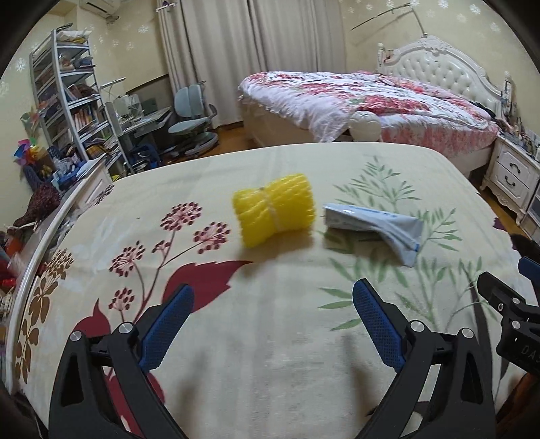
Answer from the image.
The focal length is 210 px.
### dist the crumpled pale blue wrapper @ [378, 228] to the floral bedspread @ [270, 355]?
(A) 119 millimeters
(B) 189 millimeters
(A)

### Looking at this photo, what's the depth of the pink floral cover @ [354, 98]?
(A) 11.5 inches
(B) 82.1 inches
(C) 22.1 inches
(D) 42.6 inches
(C)

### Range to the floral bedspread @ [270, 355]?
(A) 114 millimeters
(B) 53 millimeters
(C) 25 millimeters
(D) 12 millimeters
(A)

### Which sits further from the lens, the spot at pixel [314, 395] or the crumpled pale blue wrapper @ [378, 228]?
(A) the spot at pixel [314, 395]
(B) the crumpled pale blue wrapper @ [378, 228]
(B)

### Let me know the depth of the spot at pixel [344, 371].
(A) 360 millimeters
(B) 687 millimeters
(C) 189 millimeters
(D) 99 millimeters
(D)

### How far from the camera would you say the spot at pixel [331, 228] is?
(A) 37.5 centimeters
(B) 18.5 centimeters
(B)

